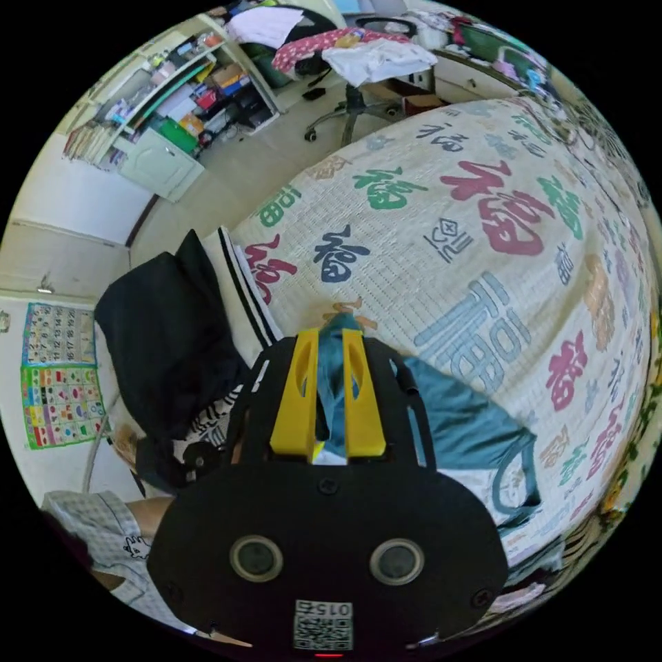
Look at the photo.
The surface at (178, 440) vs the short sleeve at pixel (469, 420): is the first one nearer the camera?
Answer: No
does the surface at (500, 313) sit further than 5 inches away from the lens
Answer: Yes
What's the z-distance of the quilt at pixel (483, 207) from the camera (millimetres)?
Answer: Roughly 204 millimetres
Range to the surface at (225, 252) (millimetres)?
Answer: Roughly 237 millimetres
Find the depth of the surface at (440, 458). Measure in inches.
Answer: Roughly 8.3 inches
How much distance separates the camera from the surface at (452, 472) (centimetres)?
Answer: Roughly 20.6 centimetres
